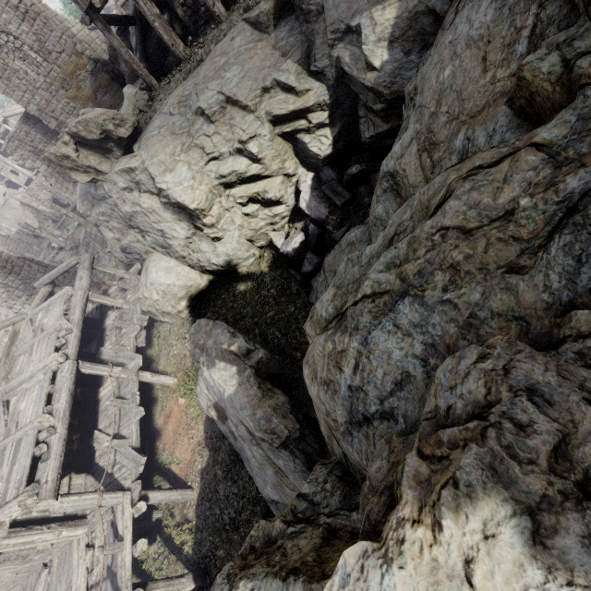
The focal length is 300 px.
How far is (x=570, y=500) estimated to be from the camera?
1.09m

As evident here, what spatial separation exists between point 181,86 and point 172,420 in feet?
44.9

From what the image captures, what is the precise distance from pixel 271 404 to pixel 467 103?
21.7ft

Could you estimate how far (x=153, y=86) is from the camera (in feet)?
45.0

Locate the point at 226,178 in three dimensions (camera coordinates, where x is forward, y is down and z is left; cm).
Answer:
(1098, -434, 256)

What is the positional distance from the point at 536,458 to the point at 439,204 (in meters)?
2.41

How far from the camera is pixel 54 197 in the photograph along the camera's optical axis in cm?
4134

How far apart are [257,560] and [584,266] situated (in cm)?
383

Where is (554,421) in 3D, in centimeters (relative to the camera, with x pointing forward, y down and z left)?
(121, 52, -106)

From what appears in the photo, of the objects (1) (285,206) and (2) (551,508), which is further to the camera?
(1) (285,206)

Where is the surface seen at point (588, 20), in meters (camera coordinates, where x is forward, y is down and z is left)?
(2.75, -2.56, -2.73)

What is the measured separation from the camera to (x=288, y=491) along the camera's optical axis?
661 cm

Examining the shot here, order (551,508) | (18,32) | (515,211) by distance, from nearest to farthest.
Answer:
(551,508) → (515,211) → (18,32)

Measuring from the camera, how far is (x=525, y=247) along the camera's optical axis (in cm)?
228

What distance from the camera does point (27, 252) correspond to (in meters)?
41.5

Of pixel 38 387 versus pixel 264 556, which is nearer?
pixel 264 556

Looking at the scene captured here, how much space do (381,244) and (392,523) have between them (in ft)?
9.36

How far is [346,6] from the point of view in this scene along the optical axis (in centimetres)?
793

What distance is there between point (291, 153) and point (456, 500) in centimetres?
1164

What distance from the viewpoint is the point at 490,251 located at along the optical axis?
2398 mm

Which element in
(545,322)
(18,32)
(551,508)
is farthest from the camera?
(18,32)

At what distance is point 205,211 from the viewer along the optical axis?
37.9 ft
